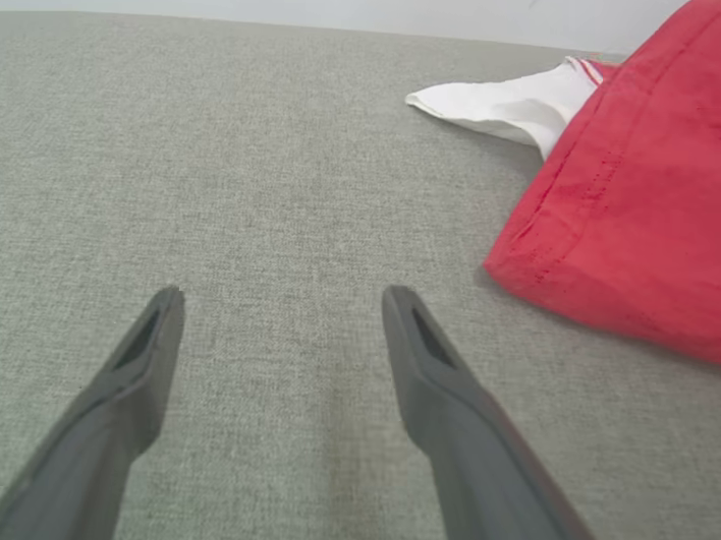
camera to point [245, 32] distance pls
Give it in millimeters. About 347 mm
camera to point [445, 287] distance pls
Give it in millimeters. About 189 mm
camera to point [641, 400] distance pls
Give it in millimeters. About 173 mm
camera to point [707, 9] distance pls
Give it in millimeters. About 278 mm
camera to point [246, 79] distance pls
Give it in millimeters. About 282 mm
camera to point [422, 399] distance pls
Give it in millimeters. About 87 mm
